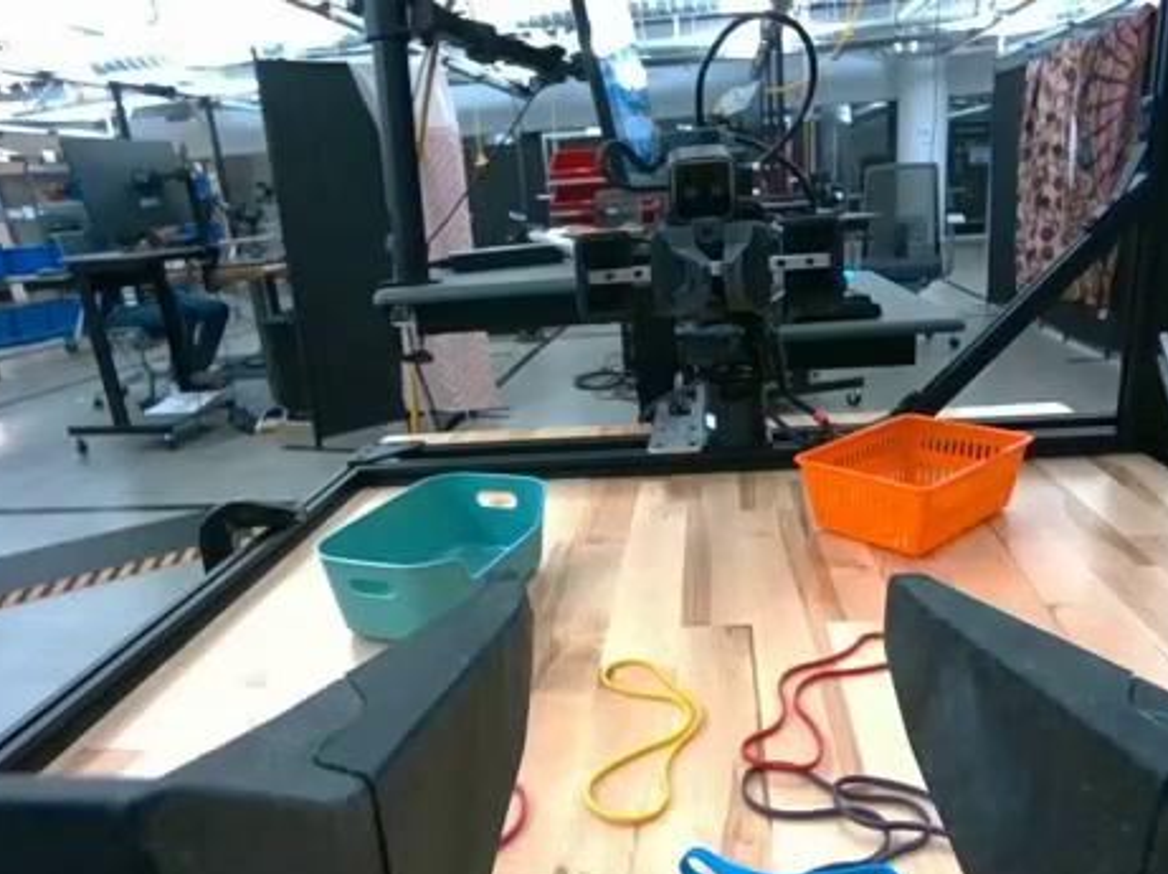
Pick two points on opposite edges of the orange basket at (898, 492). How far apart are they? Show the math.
Actual size ≈ 15.9 cm
Opposite edges: (800, 466), (1007, 501)
Size in pixels = sqrt((1007 - 800)^2 + (501 - 466)^2) = 210 px
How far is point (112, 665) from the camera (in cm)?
47.4
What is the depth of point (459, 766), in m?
0.08
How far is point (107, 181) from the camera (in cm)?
391.5
